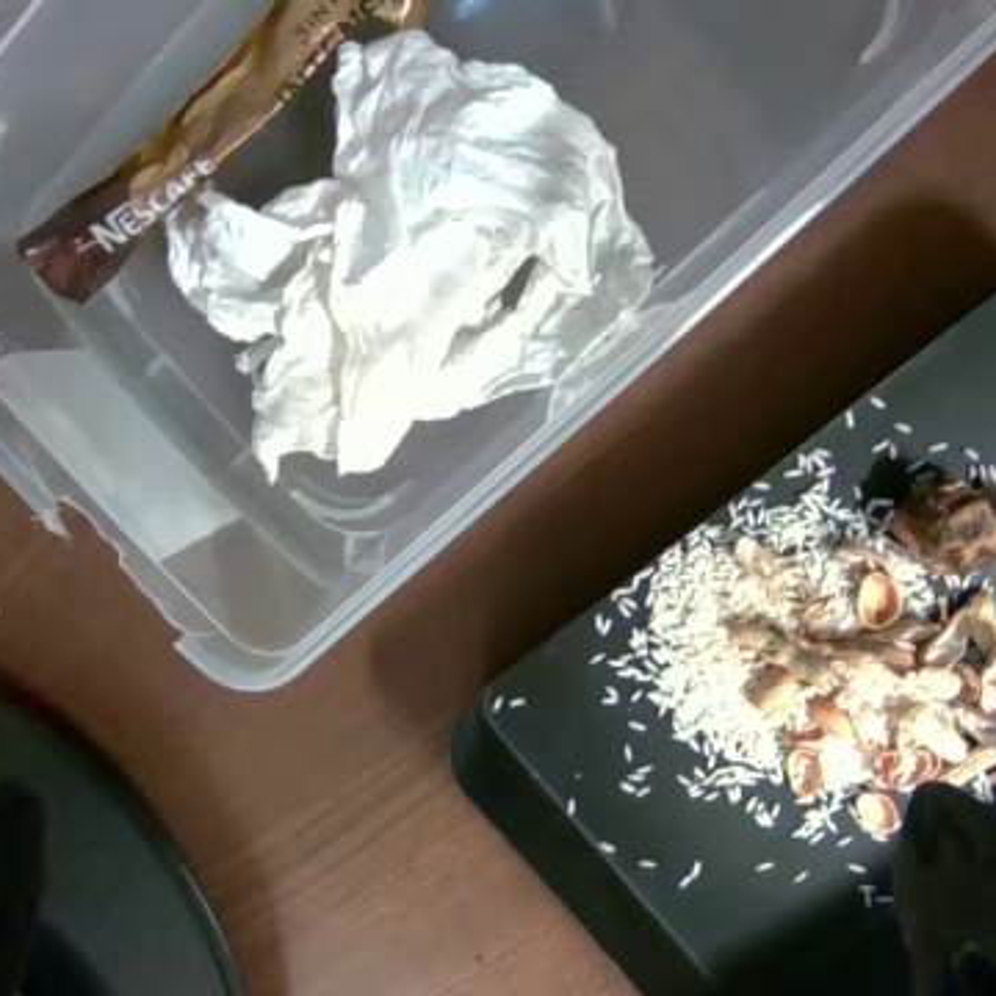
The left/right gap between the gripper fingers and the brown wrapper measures 132 mm left.
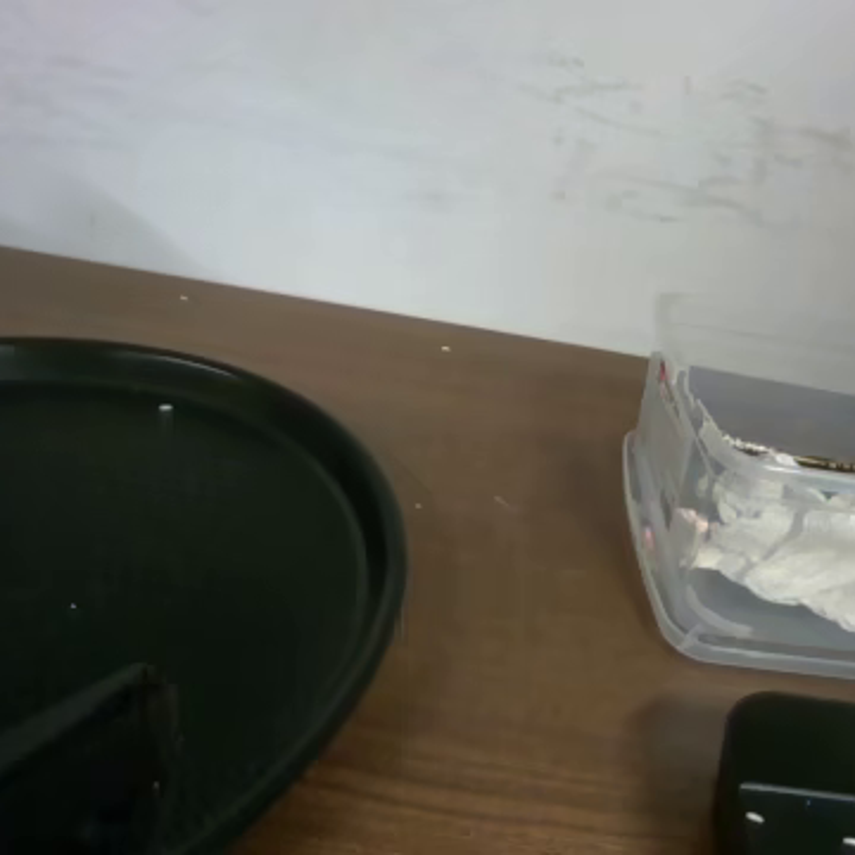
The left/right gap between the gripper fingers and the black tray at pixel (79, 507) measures 217 mm left.
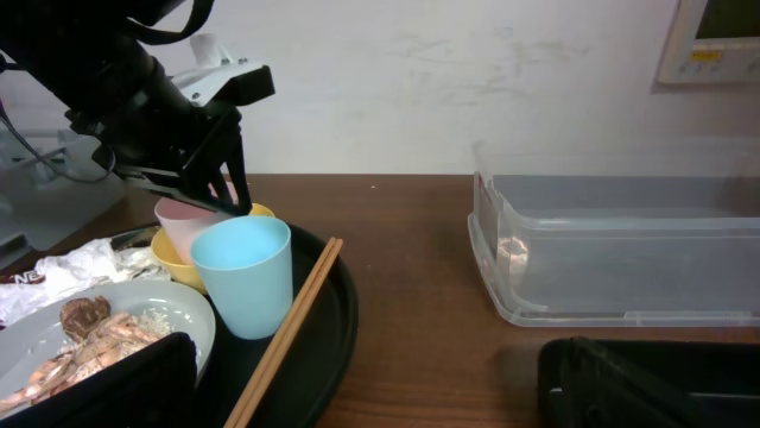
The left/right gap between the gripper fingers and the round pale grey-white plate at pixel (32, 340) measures 289 mm left.
